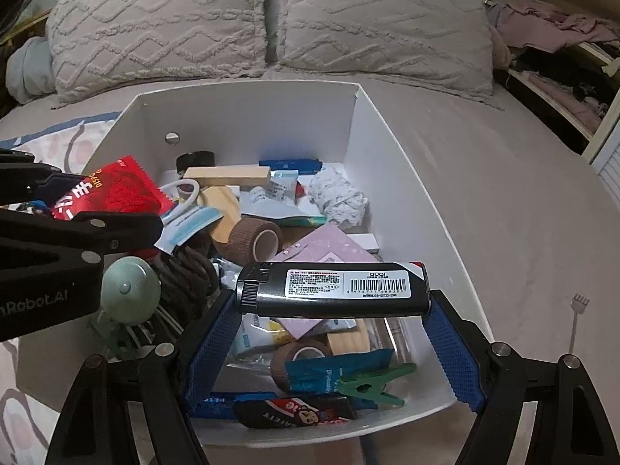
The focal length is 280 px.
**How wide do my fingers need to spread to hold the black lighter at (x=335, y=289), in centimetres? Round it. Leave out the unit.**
2

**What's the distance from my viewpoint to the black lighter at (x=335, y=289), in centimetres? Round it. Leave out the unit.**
11

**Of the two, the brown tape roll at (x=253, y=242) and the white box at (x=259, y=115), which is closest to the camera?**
brown tape roll

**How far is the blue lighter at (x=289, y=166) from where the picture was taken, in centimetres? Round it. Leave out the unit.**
33

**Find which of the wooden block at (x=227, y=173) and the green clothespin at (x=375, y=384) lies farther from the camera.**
wooden block

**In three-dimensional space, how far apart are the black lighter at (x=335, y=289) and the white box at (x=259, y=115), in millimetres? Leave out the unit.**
252

